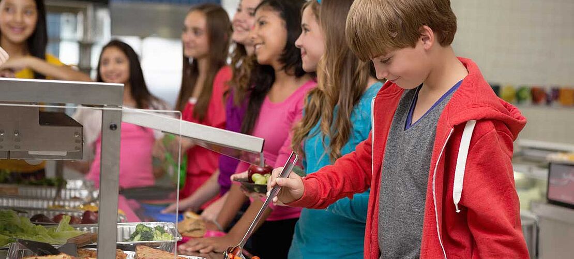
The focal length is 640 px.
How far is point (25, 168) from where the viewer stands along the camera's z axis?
245 centimetres

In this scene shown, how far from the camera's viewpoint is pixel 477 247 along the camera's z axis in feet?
4.25

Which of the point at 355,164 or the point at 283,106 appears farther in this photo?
the point at 283,106

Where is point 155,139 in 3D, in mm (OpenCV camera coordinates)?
(-517, 40, 2531)

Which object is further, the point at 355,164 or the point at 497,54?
the point at 497,54

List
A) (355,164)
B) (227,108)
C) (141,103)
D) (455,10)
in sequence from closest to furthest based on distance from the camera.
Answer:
(355,164), (227,108), (141,103), (455,10)

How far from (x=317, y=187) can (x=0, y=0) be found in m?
2.50

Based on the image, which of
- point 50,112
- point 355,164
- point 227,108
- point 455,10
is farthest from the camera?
point 455,10

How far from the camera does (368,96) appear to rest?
1.94 meters

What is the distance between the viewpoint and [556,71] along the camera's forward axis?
5676mm

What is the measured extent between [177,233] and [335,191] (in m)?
0.40

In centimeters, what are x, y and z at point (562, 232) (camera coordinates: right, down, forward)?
(141, 53, 331)

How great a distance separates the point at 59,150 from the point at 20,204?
1.03 meters

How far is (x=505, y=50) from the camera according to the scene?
216 inches

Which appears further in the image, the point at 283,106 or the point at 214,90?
the point at 214,90

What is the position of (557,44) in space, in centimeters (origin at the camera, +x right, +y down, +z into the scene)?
(237, -74, 565)

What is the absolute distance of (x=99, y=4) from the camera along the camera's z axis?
5.20 m

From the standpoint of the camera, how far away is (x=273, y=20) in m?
2.55

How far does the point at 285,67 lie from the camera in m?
2.56

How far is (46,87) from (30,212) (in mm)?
857

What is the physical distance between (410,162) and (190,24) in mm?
2519

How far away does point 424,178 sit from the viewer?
140cm

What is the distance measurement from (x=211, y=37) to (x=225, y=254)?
2268 millimetres
